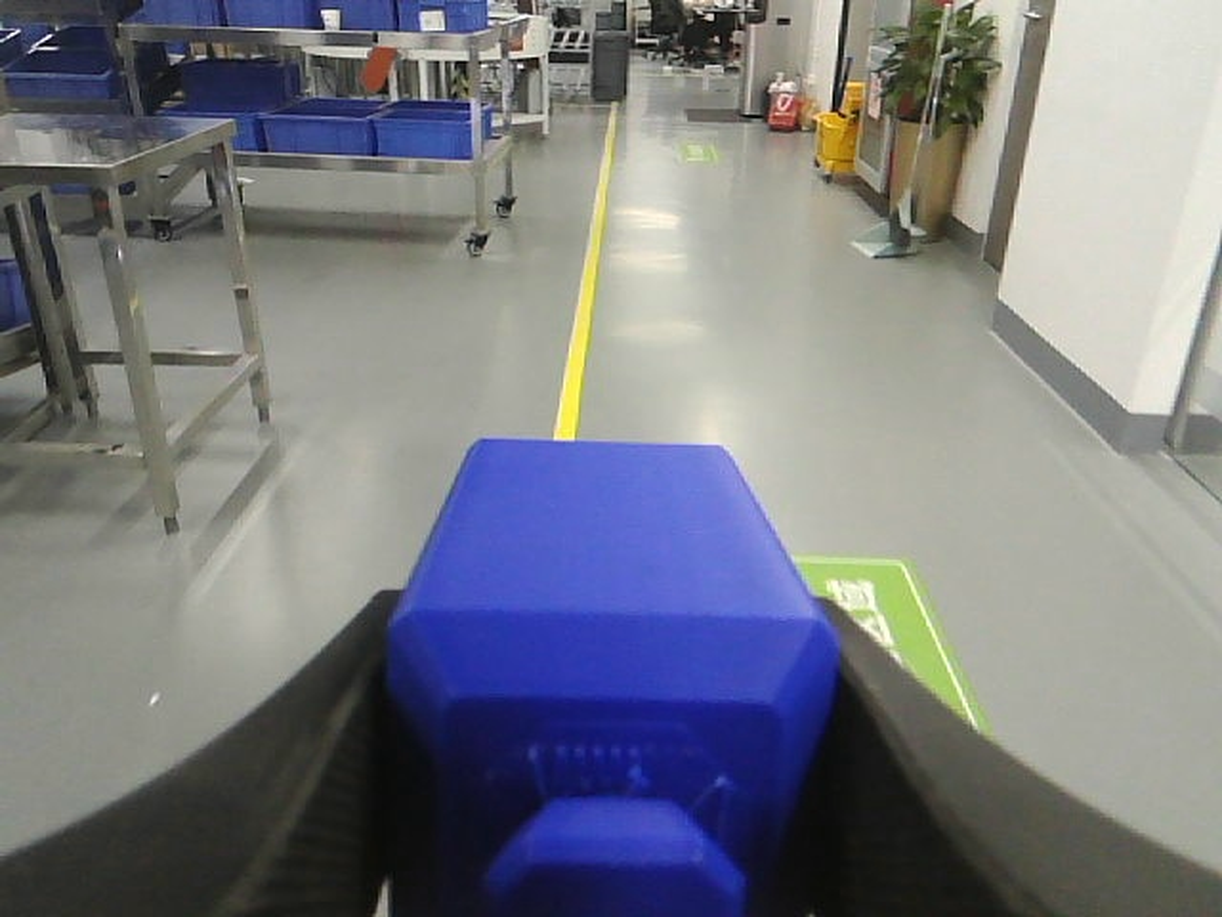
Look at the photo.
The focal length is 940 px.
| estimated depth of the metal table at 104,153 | 1840 mm |
